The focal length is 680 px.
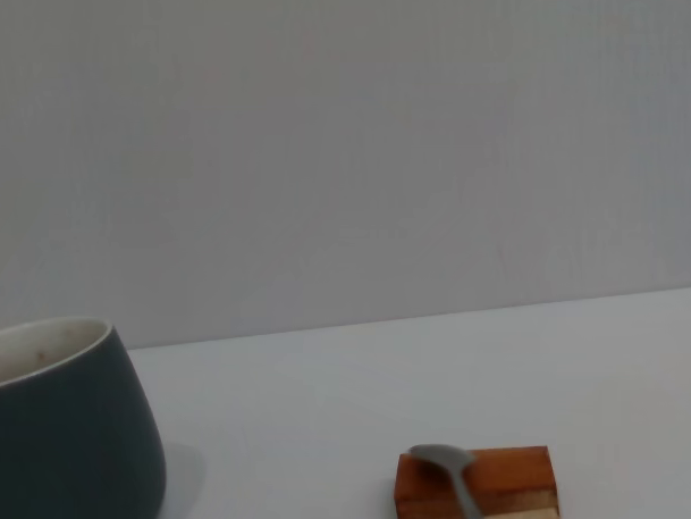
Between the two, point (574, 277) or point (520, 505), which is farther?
point (574, 277)

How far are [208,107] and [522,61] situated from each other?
20.9 centimetres

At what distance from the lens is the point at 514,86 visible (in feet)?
1.49

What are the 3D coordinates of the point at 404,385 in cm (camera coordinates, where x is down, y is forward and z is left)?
(7.2, 39.4, -3.4)

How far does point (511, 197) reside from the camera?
47.5 centimetres

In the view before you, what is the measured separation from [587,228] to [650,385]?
15.4cm

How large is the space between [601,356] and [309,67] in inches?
10.08

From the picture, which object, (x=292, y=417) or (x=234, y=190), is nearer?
(x=292, y=417)

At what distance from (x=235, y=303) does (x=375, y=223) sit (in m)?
0.12

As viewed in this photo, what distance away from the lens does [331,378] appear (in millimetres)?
418

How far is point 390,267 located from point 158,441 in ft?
0.78

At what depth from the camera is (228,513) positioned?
29.4 centimetres

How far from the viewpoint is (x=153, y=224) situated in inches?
19.43

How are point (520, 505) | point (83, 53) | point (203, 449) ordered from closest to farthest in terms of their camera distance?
point (520, 505) → point (203, 449) → point (83, 53)

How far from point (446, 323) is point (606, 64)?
0.20m

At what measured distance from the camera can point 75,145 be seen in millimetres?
477

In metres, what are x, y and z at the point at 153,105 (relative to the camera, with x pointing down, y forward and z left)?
(-0.104, 0.466, 0.129)

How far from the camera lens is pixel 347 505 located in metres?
0.29

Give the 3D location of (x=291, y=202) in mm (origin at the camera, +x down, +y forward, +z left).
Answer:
(-40, 484, 38)

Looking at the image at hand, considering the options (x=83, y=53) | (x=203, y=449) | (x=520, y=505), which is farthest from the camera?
(x=83, y=53)

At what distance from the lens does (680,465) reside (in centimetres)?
28.3

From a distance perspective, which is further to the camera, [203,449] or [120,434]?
[203,449]

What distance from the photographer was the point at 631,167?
46.6 centimetres
